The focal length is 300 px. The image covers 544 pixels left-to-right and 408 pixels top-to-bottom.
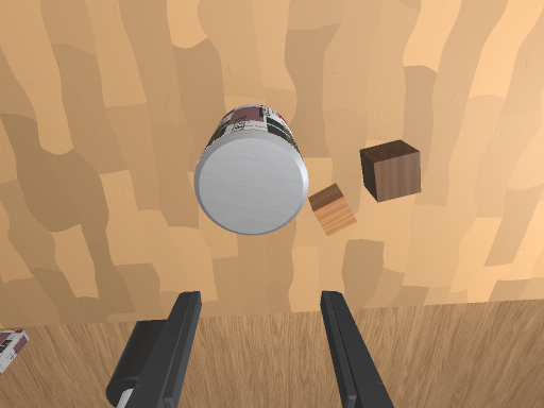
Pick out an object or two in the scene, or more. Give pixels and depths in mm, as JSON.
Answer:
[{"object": "can", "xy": [251, 172], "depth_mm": 182}, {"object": "block", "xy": [332, 209], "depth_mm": 285}, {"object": "cube", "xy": [391, 170], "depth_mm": 261}]

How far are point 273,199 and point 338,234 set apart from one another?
0.168m

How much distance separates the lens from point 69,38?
0.788 ft

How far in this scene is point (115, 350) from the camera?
1430mm

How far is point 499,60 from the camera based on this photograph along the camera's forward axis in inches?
10.28

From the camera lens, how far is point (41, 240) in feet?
1.064

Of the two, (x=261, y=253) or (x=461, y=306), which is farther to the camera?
(x=461, y=306)

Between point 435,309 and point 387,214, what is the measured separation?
1.342 m

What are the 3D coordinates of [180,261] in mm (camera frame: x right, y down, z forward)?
(-107, 68, 345)

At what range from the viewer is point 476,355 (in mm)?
1566

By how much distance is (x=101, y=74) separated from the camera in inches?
9.96

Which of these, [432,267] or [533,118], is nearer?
[533,118]

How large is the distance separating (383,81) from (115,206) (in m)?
0.291

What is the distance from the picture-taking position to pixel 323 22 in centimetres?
24.3

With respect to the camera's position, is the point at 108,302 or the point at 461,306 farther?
the point at 461,306

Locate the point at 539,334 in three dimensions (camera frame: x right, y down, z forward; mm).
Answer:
(1367, 666, 1510)

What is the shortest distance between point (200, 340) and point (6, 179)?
1.327 metres

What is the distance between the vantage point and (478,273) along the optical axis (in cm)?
37.3
